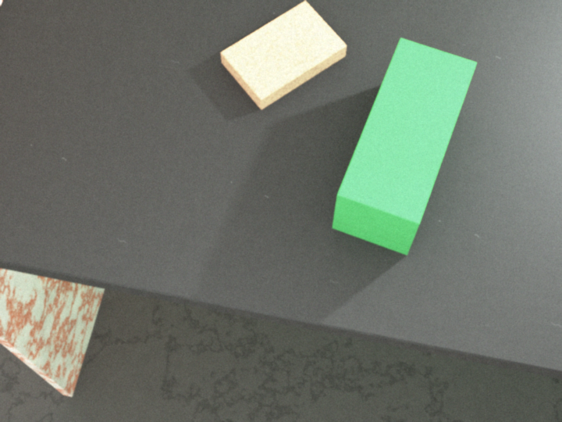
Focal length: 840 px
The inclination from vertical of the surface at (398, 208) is 90 degrees.
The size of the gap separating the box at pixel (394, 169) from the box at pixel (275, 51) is 7.0cm.
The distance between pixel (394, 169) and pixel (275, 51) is 25.8cm.
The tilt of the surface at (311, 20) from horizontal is 0 degrees.
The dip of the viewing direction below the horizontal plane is 67 degrees.
